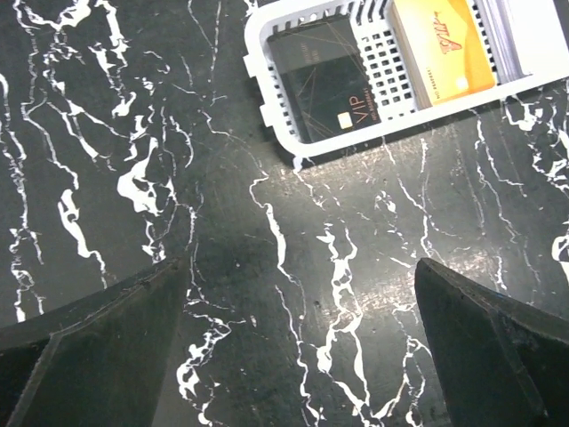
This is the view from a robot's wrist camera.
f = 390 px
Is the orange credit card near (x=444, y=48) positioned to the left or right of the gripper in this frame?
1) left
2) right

2) right

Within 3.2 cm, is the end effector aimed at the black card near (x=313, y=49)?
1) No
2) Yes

2) Yes

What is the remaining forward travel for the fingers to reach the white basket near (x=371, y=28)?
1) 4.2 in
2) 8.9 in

2) 8.9 in

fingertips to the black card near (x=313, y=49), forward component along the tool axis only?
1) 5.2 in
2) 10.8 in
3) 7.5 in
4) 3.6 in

3) 7.5 in

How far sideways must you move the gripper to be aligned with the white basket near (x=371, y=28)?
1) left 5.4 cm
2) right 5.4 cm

2) right 5.4 cm

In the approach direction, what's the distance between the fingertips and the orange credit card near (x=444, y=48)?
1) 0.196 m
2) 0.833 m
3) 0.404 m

1) 0.196 m

